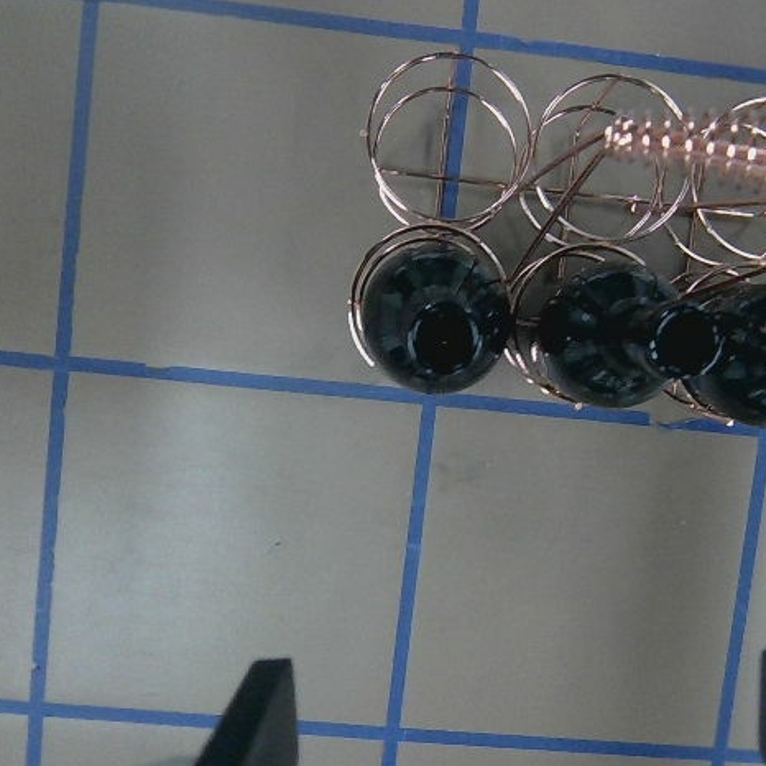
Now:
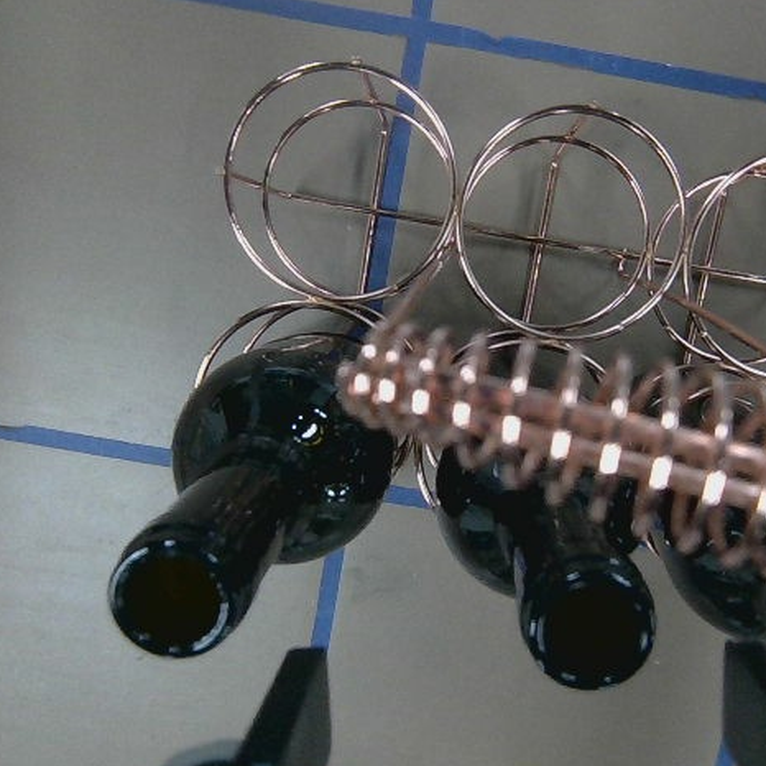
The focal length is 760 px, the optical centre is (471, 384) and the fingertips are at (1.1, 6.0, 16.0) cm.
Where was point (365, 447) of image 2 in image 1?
[497, 309]
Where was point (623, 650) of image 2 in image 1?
[703, 342]
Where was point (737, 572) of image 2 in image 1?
[753, 371]
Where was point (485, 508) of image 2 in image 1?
[585, 340]
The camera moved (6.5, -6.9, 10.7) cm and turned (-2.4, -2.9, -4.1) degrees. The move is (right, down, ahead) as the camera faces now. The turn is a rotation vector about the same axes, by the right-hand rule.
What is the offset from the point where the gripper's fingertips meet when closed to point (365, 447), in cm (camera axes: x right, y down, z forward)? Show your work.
Match in image 1: (497, 309)
Lens distortion: small
Corrected for the turn = (497, 309) rotated by (2.4, 2.9, 4.1) degrees = (542, 280)
Disparity in x = 542 - 365 = 177 px
Pixels from centre = 542 - 471 = 71 px
Depth = (focal length · move right - pixels from centre · move ahead) / disparity = (760 · 6.5 - 71 · 10.7) / 177 = (4940 - 759.7) / 177 = 4180.3 / 177 = 23.6 cm
Right of the camera = (x - centre x) · depth / focal length = (365 - 471) · 23.6 / 760 = -3.3 cm
Down from the camera = (y - centre y) · depth / focal length = (447 - 384) · 23.6 / 760 = 2.0 cm
Offset = (right, down, depth) - fingertips = (-3.3, 2.0, 23.6) - (1.1, 6.0, 16.0) = (-4.4, -4.0, 7.6) cm
Between the fingers? no
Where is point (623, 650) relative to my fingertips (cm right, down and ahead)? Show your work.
Match in image 1: (703, 342)
Lens distortion: small
Corrected for the turn = (703, 342) rotated by (2.4, 2.9, 4.1) degrees = (750, 327)
Disparity in y = 327 - 650 = -323 px
Pixels from centre = 327 - 384 = -57 px
Depth = (focal length · move down - pixels from centre · move ahead) / disparity = (760 · (-6.9) - (-57) · 10.7) / (-323) = (-5244 - (-609.9)) / (-323) = -4634.1 / (-323) = 14.3 cm
Right of the camera = (x - centre x) · depth / focal length = (623 - 471) · 14.3 / 760 = 2.9 cm
Down from the camera = (y - centre y) · depth / focal length = (650 - 384) · 14.3 / 760 = 5.0 cm
Offset = (right, down, depth) - fingertips = (2.9, 5.0, 14.3) - (1.1, 6.0, 16.0) = (1.8, -1.0, -1.7) cm
Between the fingers? maybe
